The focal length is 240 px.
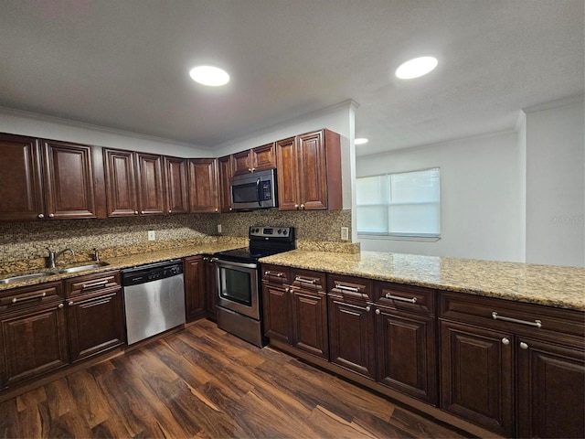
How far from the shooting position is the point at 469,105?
103 inches

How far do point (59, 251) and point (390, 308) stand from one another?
328 cm

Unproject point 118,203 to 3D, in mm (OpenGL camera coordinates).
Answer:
(-1989, 183, -2764)

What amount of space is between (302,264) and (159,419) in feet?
4.79

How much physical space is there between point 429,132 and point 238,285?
341 cm

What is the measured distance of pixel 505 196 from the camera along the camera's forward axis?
11.9 feet

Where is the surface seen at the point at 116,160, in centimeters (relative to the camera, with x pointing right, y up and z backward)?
(-199, 67, -274)

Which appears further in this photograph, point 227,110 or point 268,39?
point 227,110

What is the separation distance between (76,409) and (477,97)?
431 cm

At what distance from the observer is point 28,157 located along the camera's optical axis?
7.20 feet

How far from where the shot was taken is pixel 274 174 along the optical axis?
8.84ft

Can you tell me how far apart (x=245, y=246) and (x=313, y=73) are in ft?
7.91

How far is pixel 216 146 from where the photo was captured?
3.91 metres

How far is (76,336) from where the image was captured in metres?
2.18

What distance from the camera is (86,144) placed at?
252 cm

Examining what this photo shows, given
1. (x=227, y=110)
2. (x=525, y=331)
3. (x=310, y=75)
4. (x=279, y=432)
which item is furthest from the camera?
(x=227, y=110)

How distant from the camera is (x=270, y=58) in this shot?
1.64 m

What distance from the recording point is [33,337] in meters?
1.98

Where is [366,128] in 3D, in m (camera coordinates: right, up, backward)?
(1.01, 1.23, -3.27)

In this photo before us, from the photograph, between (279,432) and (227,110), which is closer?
(279,432)

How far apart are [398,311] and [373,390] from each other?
72cm

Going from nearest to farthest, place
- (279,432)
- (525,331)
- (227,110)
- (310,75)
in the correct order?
(525,331) < (279,432) < (310,75) < (227,110)

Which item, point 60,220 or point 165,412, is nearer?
point 165,412
